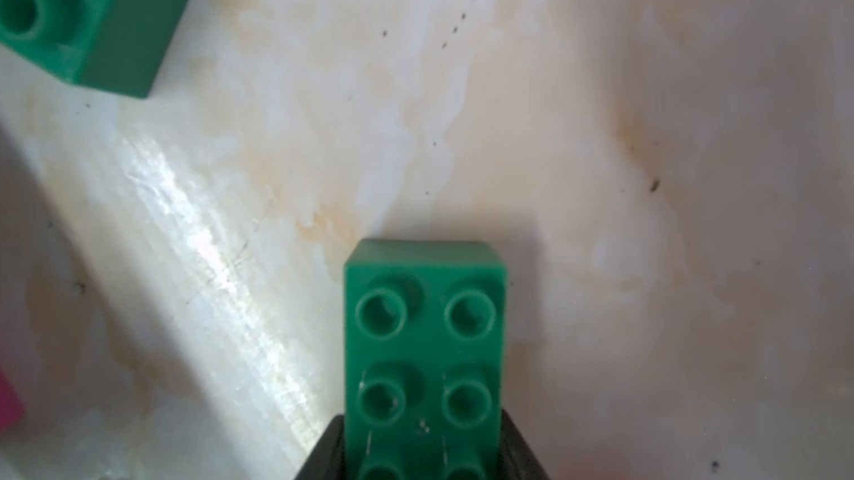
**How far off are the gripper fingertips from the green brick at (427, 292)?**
roughly 4.3 centimetres

